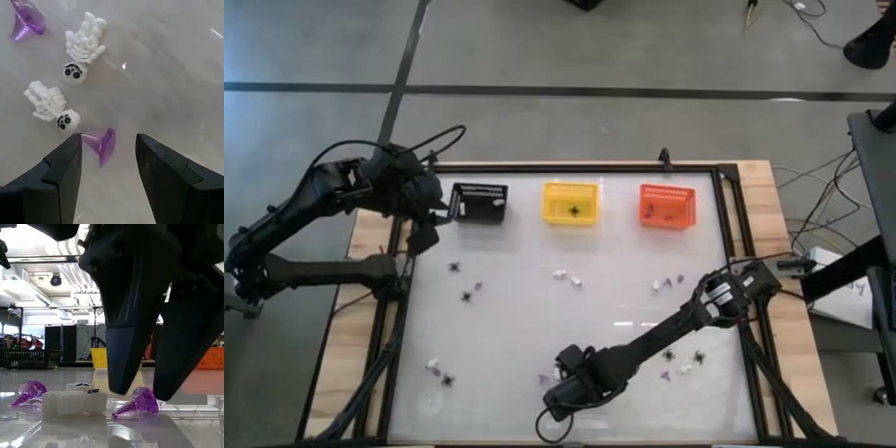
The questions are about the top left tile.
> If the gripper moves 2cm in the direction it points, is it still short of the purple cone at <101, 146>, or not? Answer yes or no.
no
